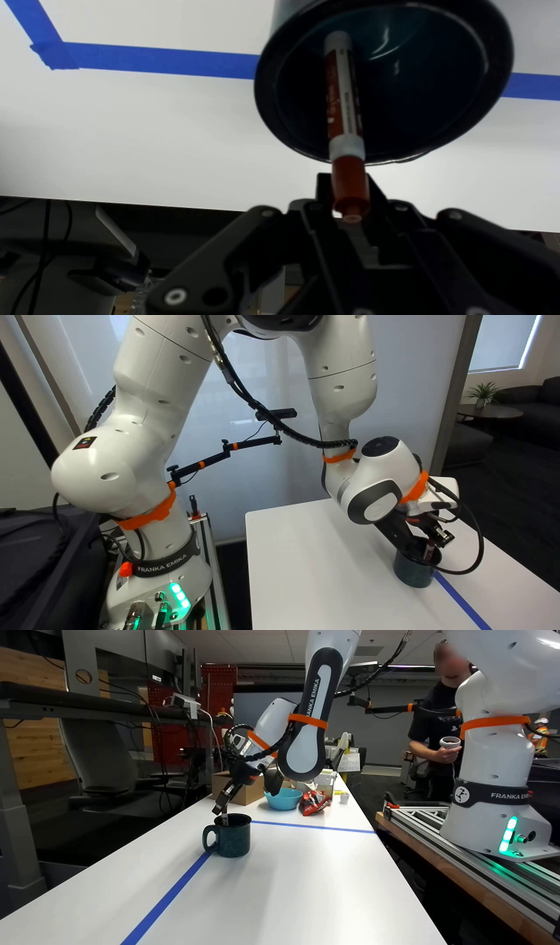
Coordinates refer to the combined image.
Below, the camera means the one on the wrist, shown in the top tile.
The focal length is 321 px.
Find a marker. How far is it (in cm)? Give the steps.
Location: (343, 96)
Opposite edges: (327, 128), (360, 125)
Size in pixels = sqrt((360 - 327)^2 + (128 - 125)^2) = 33 px
Actual size ≈ 1.6 cm
Distance = focal length * actual size / size in pixels = 321 * 1.6 / 33 = 15.6 cm
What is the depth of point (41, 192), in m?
0.43
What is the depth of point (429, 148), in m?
0.16
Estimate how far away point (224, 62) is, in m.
0.24
